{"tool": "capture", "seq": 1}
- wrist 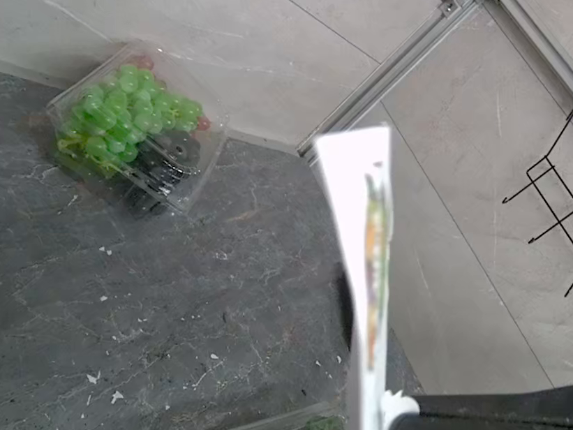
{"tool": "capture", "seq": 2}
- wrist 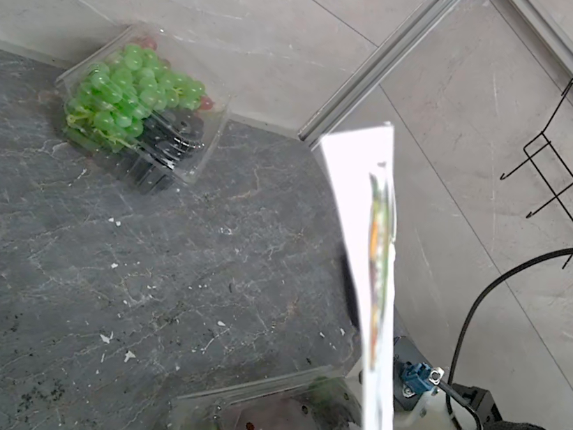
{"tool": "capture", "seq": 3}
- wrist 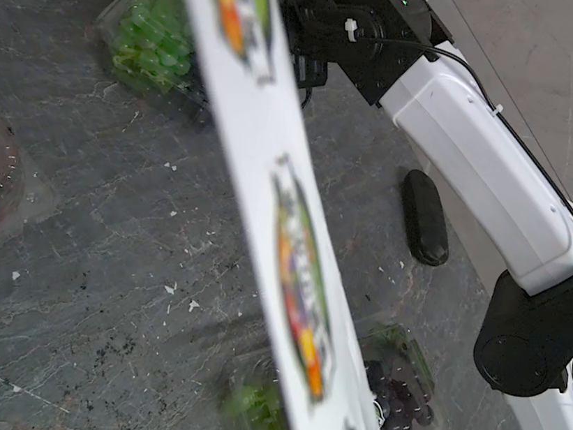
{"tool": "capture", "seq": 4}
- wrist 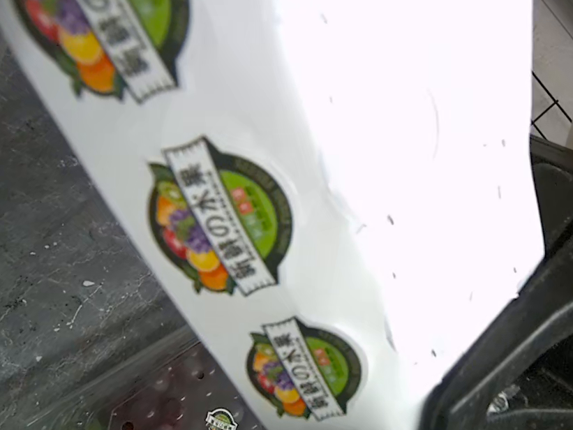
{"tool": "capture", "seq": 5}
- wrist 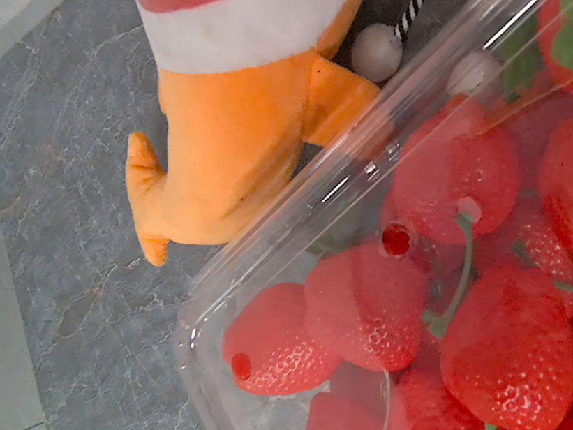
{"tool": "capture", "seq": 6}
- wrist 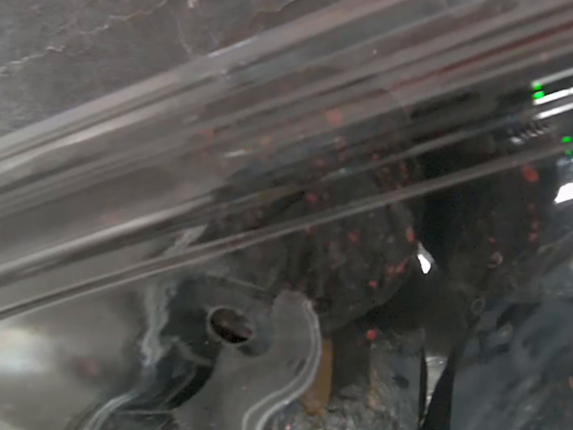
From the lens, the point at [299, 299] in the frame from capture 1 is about 27 in away.
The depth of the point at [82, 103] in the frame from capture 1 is 20 in.
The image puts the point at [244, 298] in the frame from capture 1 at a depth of 24 in.
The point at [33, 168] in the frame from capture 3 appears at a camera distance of 17 in.
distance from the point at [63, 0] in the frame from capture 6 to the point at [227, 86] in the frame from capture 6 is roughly 2 in
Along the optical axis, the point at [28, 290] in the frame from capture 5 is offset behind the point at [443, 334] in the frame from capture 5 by 11 in.
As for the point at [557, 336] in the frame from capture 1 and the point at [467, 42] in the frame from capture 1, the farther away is the point at [467, 42] in the frame from capture 1.
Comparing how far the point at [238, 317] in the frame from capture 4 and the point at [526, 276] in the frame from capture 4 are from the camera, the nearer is the point at [238, 317] in the frame from capture 4.
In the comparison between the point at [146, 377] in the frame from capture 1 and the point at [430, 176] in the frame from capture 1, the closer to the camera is the point at [146, 377] in the frame from capture 1.
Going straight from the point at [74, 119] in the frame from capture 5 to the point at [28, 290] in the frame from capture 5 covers 5 in.
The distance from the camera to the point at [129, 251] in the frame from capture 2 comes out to 21 in.
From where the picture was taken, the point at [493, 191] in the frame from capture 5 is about 5 in away.
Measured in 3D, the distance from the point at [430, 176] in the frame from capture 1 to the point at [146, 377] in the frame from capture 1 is 23 in.
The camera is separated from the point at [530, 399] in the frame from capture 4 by 4 in.
